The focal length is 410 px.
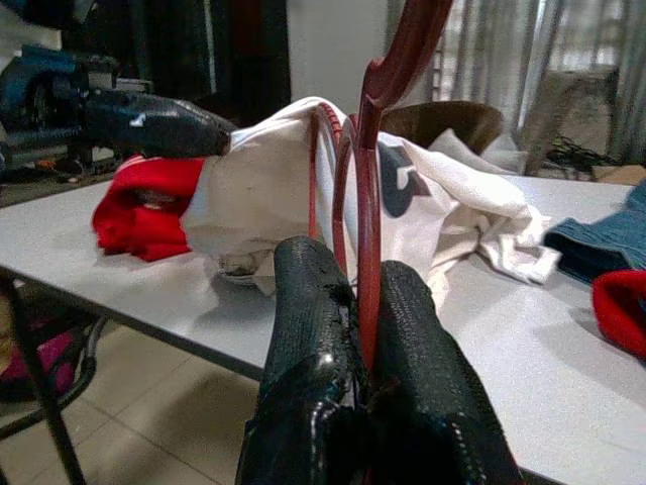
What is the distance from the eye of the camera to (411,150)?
47.2cm

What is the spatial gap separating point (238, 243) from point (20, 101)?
0.185 meters

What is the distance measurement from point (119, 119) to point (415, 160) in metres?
0.321

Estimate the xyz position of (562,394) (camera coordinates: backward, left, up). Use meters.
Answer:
(-0.280, -0.165, -0.106)

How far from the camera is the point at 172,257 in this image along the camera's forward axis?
1.668 feet

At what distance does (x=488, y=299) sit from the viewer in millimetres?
390

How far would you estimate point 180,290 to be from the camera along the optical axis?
430 mm

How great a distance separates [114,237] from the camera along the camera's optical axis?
0.508 metres

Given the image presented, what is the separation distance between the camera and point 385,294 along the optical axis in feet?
0.247

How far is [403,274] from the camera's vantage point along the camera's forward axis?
8.1 cm

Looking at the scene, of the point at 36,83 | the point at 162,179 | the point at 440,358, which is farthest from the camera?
the point at 162,179

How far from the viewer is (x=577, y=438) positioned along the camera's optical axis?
0.249 m

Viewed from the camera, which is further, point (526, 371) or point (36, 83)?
point (526, 371)

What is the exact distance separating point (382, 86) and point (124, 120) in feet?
0.672

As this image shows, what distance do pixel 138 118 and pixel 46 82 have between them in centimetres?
5.3

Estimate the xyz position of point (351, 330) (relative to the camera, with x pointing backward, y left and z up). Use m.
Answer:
(-0.067, -0.005, -0.015)

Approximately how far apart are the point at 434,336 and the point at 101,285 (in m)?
0.461

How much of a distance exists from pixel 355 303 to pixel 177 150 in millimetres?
196

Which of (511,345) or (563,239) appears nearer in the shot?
(511,345)

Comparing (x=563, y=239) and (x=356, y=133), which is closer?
(x=356, y=133)

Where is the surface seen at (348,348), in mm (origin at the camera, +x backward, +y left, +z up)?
(-63, -4, -17)

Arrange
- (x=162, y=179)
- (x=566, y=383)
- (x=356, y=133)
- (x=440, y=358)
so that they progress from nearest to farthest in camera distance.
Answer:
(x=440, y=358)
(x=356, y=133)
(x=566, y=383)
(x=162, y=179)

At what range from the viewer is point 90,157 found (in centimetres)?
25.9
